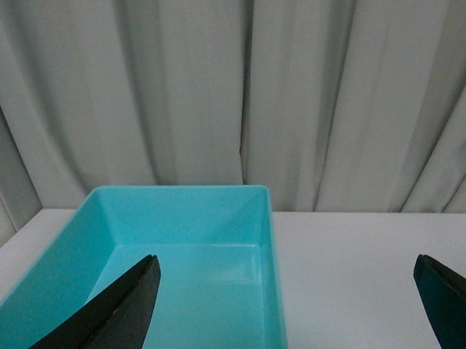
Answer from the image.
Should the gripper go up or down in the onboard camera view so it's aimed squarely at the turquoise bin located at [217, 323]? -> Down
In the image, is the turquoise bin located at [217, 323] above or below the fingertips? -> Below
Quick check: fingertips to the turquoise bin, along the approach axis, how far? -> Approx. 165 millimeters
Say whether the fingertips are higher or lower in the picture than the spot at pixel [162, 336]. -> Higher
